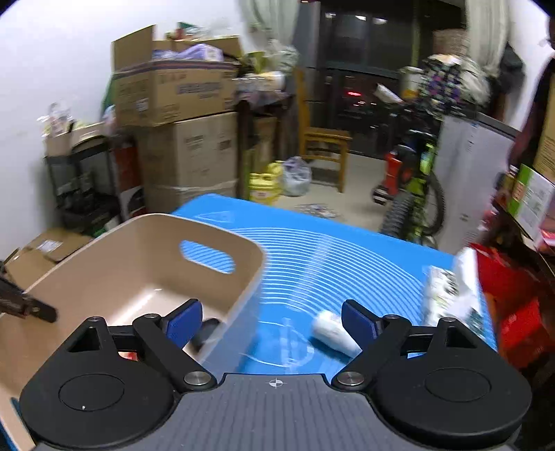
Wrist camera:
Input: quick q: pixel x=305, y=197 under 4 m from the cam?
Output: yep
Input: Looking at this photo, what's the depth of pixel x=335, y=99? Report lengths in metres.
Output: 2.64 m
Input: how far away is pixel x=281, y=48 from the camera in this shot
Report lengths in metres.
Output: 1.43 m
Input: What's the additional depth of pixel x=449, y=164 compared with pixel x=209, y=80? Report lengths in metres.
Output: 0.40 m
